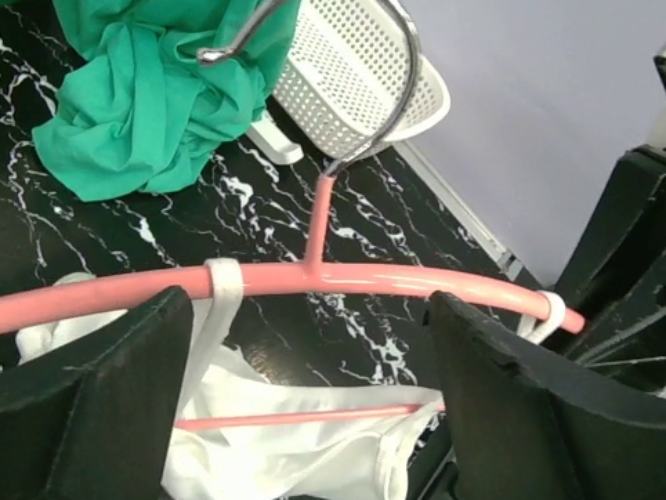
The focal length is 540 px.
(1) How far off is pixel (619, 379) from whoever took this picture? Tell me briefly.
Solution: Maybe 246 mm.
(2) How far off is pixel (108, 177) from whoever took this picture? Tell me briefly.
Solution: Maybe 525 mm.
(3) How far off is pixel (330, 90) from whoever took this picture? Tell me briefly.
Solution: Maybe 773 mm.
